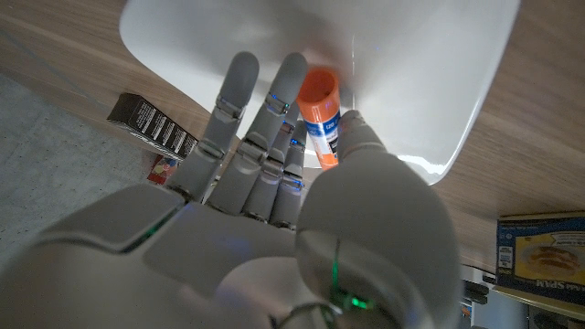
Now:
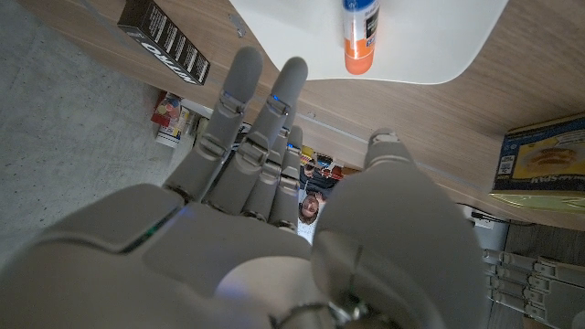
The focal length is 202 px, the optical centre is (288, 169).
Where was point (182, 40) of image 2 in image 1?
[171, 126]
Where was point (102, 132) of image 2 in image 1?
[95, 195]
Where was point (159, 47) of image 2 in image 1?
[146, 136]
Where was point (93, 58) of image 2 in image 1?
[95, 128]
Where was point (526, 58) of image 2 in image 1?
[499, 167]
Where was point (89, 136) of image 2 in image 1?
[79, 200]
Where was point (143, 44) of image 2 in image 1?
[132, 133]
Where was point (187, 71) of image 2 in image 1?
[174, 152]
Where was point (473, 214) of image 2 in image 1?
[485, 278]
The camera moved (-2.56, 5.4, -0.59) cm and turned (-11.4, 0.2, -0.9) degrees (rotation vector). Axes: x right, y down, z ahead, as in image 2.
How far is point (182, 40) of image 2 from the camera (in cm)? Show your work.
Same point in image 1: (171, 126)
Lens distortion: small, but non-square pixels can throw off triangulation
Estimated depth ≈ 31.5 cm
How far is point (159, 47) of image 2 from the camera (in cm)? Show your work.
Same point in image 1: (146, 136)
Lens distortion: small, but non-square pixels can throw off triangulation
Estimated depth ≈ 28.7 cm
